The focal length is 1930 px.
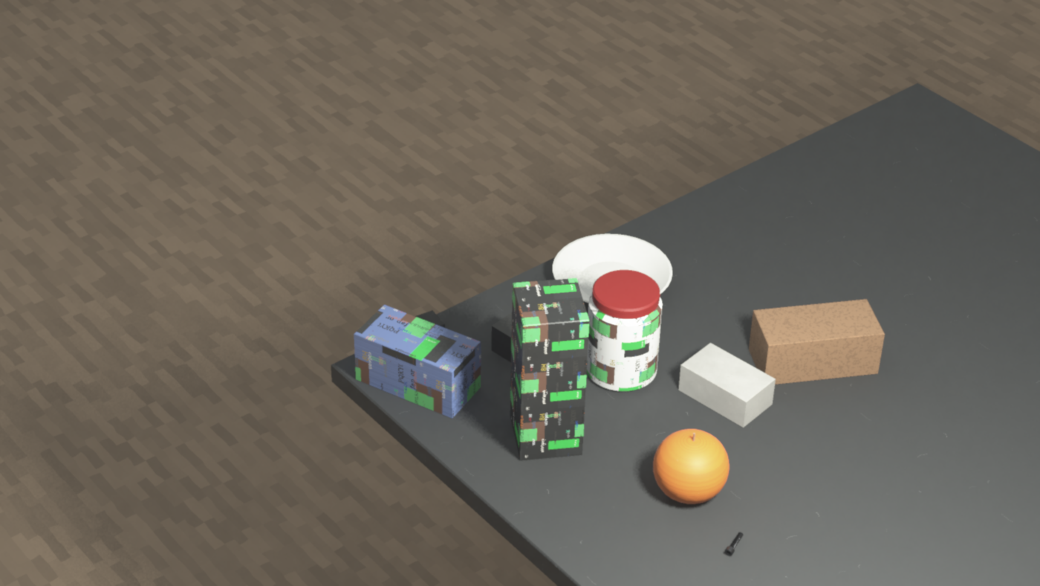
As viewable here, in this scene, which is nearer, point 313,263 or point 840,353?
point 840,353

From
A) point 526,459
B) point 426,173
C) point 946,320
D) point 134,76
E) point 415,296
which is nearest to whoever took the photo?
point 526,459

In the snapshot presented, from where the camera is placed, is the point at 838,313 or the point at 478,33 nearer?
the point at 838,313

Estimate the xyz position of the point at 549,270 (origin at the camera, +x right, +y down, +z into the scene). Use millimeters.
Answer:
(37, -28, 2426)

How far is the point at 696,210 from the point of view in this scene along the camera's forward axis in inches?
99.77

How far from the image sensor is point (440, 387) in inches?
86.02

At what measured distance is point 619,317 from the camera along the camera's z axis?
217.7cm

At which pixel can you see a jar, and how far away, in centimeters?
(624, 330), 218.3 centimeters

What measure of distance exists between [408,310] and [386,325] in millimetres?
1258

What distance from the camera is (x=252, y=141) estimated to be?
3901mm

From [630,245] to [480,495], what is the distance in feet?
1.55

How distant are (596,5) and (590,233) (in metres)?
0.87

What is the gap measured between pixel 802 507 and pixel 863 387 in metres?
0.22

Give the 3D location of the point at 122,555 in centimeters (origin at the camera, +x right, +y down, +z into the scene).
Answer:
(-61.5, 40.6, 299.1)

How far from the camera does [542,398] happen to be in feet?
6.88

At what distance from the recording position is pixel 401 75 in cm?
410.8

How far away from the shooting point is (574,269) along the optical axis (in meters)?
2.42

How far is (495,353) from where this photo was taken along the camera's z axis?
2.30 m
